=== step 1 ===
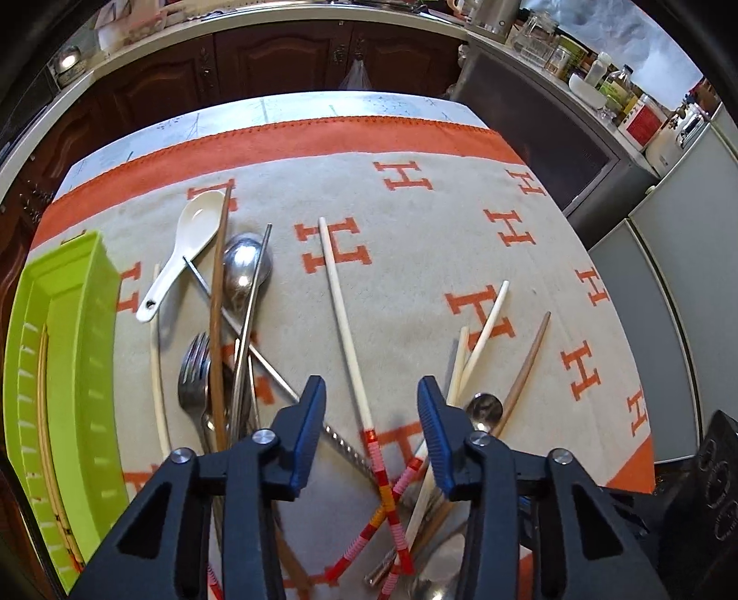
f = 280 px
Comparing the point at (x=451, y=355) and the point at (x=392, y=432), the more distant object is the point at (x=451, y=355).
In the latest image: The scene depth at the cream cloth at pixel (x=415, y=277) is 20.0 cm.
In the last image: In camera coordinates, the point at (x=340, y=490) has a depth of 13.7 cm.
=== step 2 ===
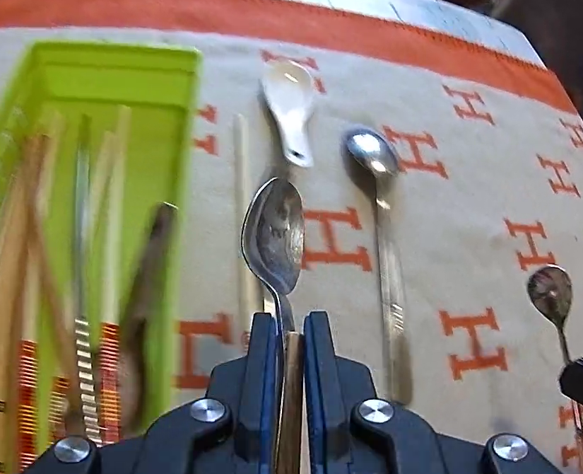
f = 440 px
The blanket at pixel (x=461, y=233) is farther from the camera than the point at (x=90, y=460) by 23.3 cm.
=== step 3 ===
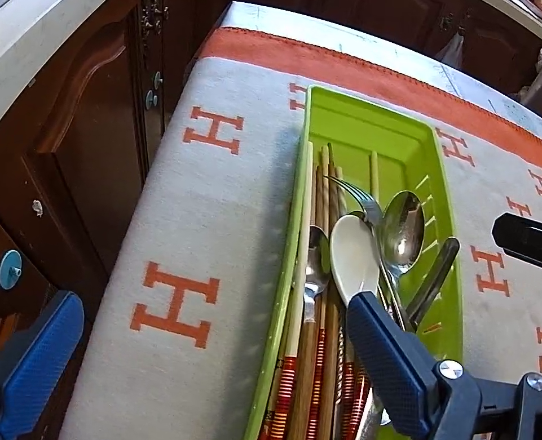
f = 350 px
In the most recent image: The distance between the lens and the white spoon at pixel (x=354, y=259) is 21.6 cm.
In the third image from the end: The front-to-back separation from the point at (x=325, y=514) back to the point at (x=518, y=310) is 7.5 cm.
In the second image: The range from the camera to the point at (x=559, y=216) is 34.0 cm.
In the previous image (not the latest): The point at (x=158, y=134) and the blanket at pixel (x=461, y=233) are 22.0 cm apart.
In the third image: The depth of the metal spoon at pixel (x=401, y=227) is 23.3 cm.
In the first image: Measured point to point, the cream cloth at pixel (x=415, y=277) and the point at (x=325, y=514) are 16.6 cm apart.
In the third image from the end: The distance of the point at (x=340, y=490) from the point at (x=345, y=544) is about 3.6 cm.
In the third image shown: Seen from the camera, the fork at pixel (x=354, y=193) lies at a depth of 25.0 cm.
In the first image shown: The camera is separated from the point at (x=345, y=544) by 12.3 cm.
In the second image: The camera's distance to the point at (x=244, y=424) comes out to 7.7 cm.
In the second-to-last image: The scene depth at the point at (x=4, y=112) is 20.3 cm.
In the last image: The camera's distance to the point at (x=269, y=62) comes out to 34.8 cm.
